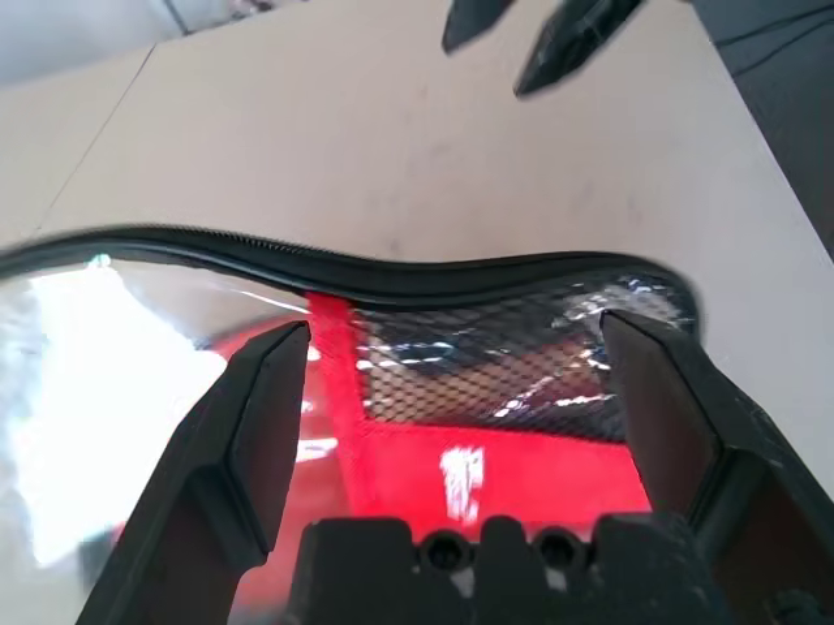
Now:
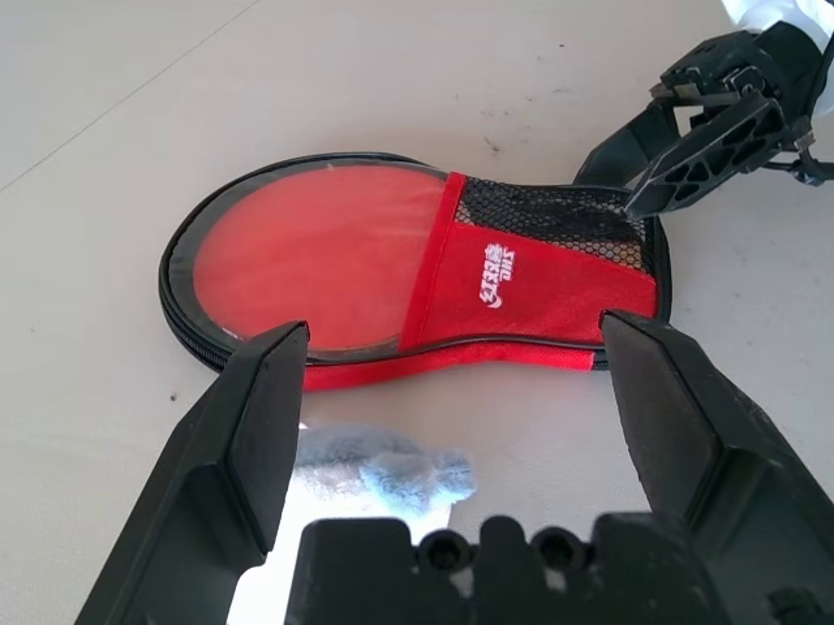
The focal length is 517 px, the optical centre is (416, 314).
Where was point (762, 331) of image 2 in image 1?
[748, 388]
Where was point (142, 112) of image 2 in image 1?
out of view
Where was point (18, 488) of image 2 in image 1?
out of view
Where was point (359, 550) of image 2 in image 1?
on the gripper
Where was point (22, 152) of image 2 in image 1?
out of view
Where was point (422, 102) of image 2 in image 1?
[296, 202]
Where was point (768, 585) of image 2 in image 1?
on the gripper
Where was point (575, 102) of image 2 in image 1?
[458, 149]
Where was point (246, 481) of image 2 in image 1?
on the gripper
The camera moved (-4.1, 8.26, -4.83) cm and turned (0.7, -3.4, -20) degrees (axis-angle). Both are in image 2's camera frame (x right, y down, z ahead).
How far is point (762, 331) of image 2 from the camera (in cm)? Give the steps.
Same point in image 1: (748, 388)
Lens distortion: small
With the camera's turn undone = (748, 388) rotated by (-0.7, 3.4, 20) degrees = (744, 517)
Disparity in y = 517 - 331 = 186 px
Pixels from centre = 517 - 314 = 203 px
Depth = (focal length * move down - pixels from centre * move ahead) / disparity = (517 * 8.26 - 203 * (-4.83)) / 186 = (4270.42 - (-980.49)) / 186 = 5250.91 / 186 = 28.2 cm
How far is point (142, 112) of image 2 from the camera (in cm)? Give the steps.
Same point in image 1: out of view, so can't triangulate
Depth ~ 47.1 cm
